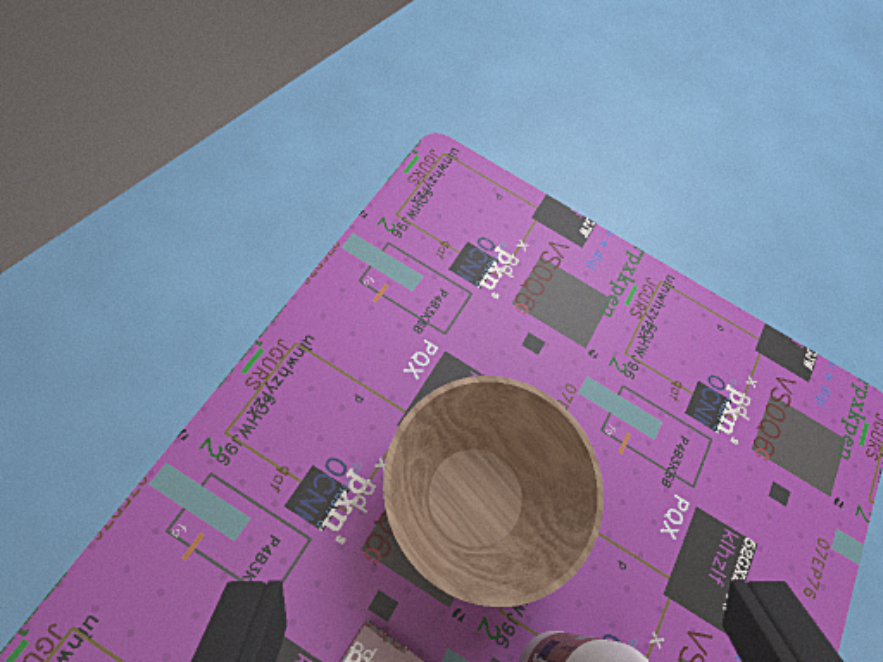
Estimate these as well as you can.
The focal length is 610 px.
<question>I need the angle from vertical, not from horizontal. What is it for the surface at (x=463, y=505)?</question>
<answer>90 degrees.</answer>
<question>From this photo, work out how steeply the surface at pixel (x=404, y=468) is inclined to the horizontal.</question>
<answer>62 degrees.</answer>
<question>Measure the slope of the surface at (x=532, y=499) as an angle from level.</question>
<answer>59 degrees.</answer>
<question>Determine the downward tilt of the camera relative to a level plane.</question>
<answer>65 degrees.</answer>
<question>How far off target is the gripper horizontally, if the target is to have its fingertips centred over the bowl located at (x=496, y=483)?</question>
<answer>71 millimetres.</answer>
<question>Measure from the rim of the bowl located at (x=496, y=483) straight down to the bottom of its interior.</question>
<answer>48 millimetres.</answer>
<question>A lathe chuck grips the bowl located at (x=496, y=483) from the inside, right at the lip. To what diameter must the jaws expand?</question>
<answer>106 millimetres.</answer>
